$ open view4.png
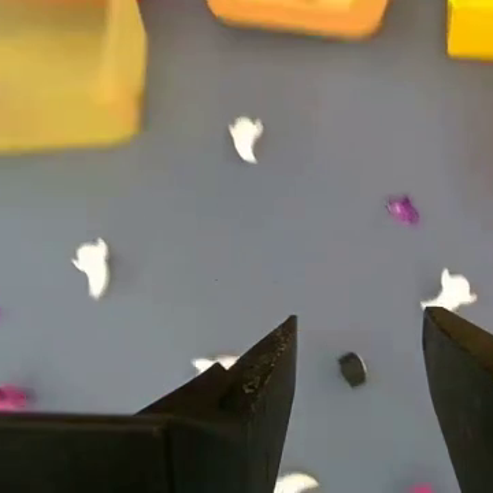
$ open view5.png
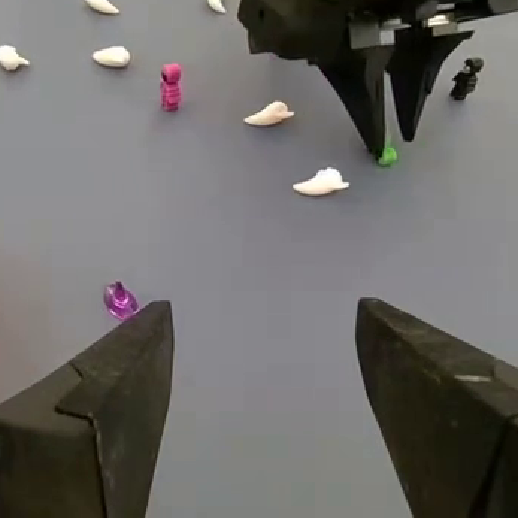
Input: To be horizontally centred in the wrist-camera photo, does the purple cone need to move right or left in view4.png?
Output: left
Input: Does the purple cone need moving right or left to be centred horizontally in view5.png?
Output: right
